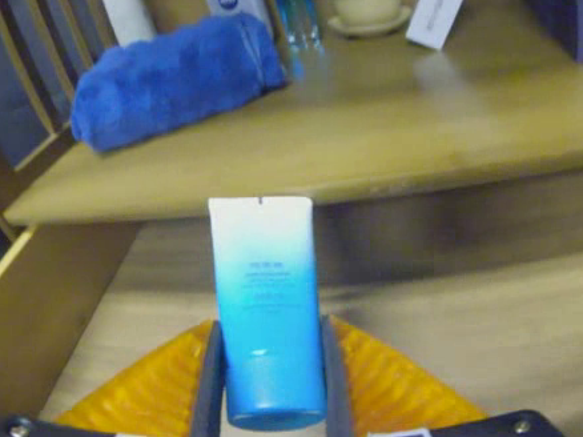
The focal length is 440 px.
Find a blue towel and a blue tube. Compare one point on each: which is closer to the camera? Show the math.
Blue towel: pixel (184, 75), depth ~ 30.5 cm
Blue tube: pixel (260, 225), depth ~ 14.2 cm
Comparison: 14.2 < 30.5
Closer to the camera: blue tube
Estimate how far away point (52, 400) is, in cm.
23.6
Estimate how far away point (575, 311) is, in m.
0.21
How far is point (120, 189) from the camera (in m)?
0.27
